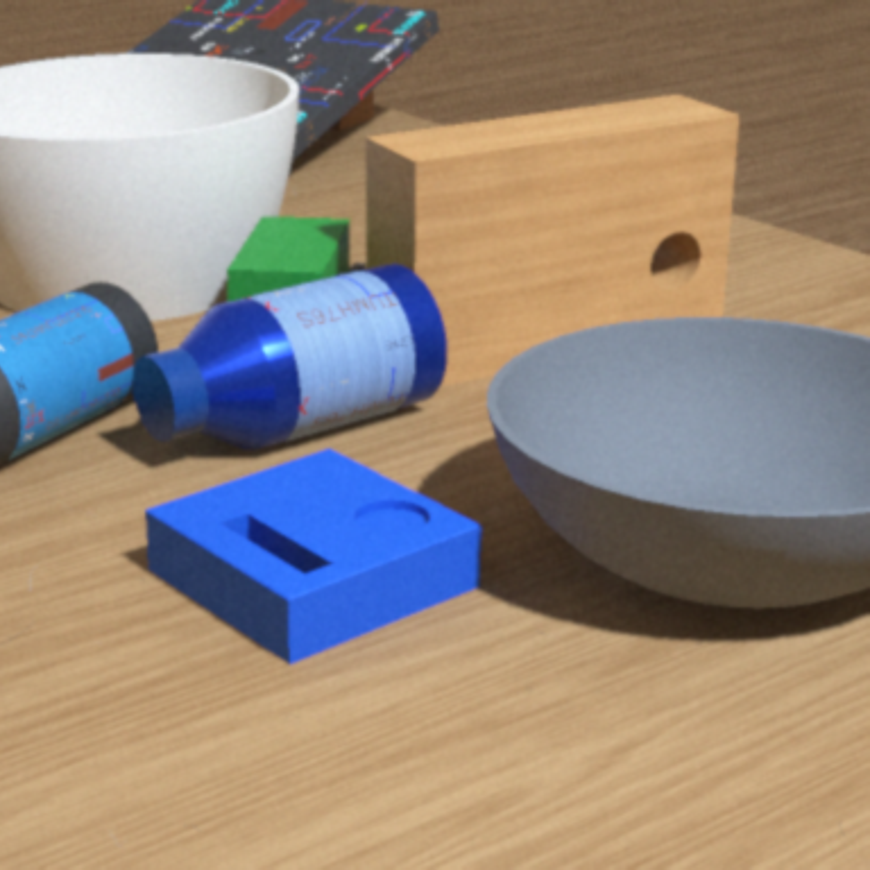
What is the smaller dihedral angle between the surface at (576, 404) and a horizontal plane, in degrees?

60 degrees.

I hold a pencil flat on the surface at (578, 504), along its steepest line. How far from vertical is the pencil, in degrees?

18 degrees.

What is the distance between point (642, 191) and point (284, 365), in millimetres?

177 mm.

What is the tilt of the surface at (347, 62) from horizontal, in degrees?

15 degrees.

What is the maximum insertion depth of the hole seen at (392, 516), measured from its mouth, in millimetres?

3 mm.

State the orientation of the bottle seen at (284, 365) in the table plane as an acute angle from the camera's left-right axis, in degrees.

38 degrees.

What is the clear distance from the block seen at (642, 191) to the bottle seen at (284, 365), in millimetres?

8 mm.

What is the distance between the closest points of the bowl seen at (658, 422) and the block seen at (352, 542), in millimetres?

16 mm.

